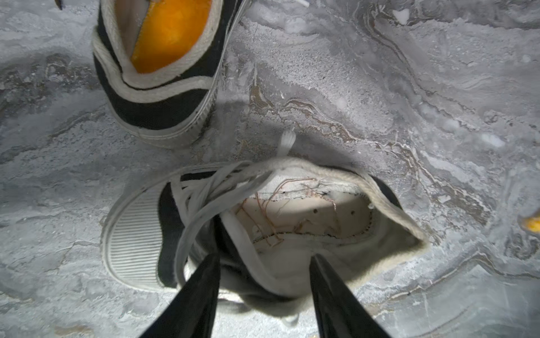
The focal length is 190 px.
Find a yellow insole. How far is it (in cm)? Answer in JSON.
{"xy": [175, 20], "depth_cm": 14.9}
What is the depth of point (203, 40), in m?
0.139
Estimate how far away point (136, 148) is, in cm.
17.8
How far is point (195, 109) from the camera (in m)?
0.144
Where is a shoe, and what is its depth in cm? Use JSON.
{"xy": [274, 211], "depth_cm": 18.4}
